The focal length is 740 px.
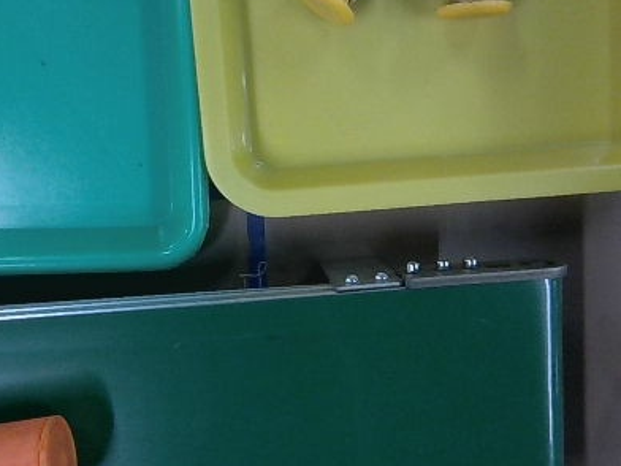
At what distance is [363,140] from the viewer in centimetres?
41.2

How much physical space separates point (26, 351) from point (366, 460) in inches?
6.90

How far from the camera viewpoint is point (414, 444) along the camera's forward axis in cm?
36.9

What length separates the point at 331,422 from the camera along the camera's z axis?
36.4 centimetres

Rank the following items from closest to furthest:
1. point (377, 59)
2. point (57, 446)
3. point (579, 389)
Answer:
point (57, 446), point (377, 59), point (579, 389)

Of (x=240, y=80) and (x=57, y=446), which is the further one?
(x=240, y=80)

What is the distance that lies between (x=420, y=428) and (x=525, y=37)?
21.8 centimetres

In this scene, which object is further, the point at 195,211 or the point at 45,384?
the point at 195,211

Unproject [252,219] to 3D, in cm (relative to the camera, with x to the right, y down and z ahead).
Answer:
(-3.3, -0.8, 41.5)

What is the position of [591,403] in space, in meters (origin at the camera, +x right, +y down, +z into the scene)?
(0.168, 0.102, 0.451)

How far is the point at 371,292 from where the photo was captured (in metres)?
0.356

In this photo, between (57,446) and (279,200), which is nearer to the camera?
(57,446)

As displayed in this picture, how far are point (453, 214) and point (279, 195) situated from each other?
0.347ft

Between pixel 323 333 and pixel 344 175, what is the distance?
0.091 m

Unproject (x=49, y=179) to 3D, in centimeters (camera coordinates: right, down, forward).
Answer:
(-14.4, -2.9, 40.0)

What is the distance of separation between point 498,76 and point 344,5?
0.102 m

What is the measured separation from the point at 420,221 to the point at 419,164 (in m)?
0.034

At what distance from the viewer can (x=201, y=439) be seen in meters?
0.361

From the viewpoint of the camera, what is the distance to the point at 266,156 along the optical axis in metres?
0.408

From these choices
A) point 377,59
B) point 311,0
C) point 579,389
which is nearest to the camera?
point 311,0

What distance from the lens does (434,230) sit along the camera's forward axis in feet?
1.393

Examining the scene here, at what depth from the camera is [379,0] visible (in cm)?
40.0

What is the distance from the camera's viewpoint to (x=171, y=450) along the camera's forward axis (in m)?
0.361
